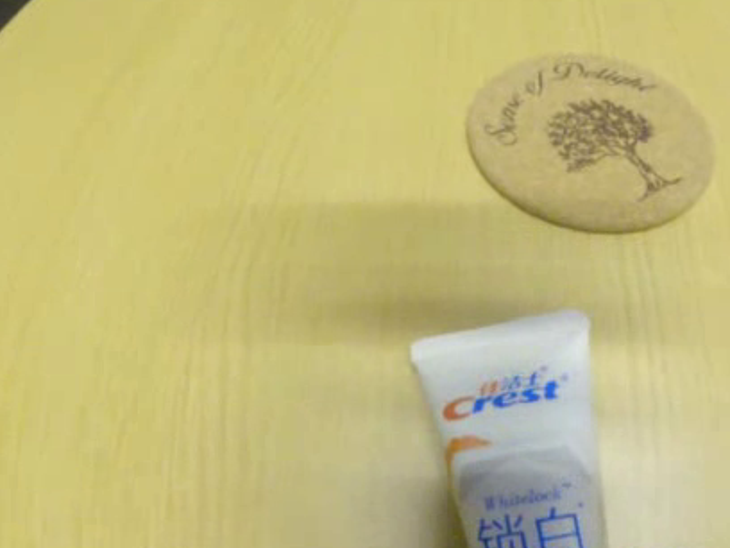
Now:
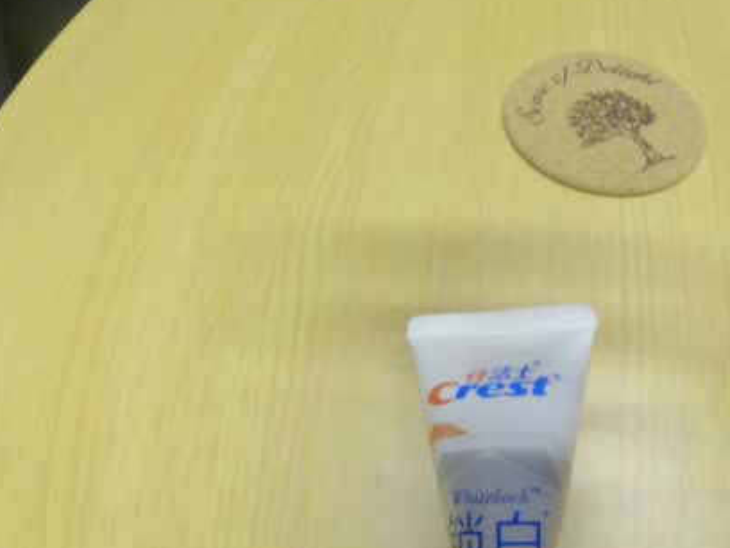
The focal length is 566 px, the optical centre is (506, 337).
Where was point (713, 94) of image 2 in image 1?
[712, 100]
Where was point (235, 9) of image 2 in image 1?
[167, 19]
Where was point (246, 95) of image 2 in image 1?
[169, 119]
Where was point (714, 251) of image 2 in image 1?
out of view
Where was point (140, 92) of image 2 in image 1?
[59, 120]
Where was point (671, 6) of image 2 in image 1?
[655, 2]
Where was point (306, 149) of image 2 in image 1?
[237, 182]
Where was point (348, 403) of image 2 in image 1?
[301, 505]
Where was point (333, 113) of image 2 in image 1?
[268, 136]
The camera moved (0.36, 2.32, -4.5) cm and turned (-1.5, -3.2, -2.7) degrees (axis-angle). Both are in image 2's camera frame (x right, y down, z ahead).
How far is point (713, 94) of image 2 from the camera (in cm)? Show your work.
In image 1: (712, 100)
Lens distortion: too large to triangulate
Depth ~ 27.7 cm
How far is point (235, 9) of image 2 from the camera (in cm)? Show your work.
In image 1: (167, 19)
Lens distortion: too large to triangulate
Depth ~ 29.9 cm
